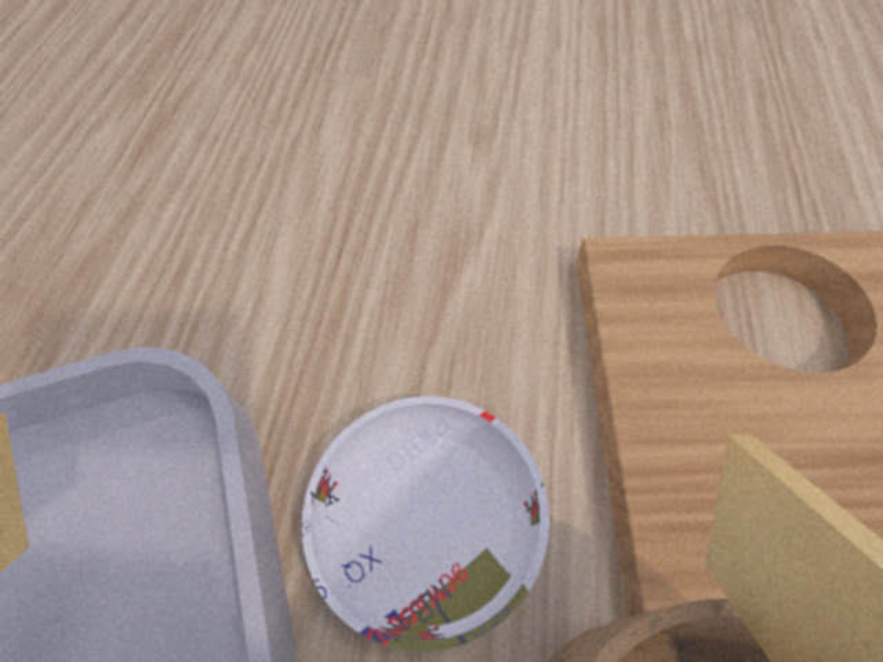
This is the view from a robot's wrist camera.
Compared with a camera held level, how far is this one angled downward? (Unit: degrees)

Roughly 59 deg

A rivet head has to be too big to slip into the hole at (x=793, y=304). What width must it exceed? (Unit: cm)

Roughly 4.4 cm

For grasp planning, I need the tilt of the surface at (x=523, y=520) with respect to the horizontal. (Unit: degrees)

Roughly 47 deg

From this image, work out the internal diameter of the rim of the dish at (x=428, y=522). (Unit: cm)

Roughly 5.6 cm

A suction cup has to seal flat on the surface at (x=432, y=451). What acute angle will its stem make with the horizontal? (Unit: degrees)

Roughly 90 deg

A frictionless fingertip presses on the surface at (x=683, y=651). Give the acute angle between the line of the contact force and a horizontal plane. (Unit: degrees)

Roughly 90 deg

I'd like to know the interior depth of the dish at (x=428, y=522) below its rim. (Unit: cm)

Roughly 1.0 cm

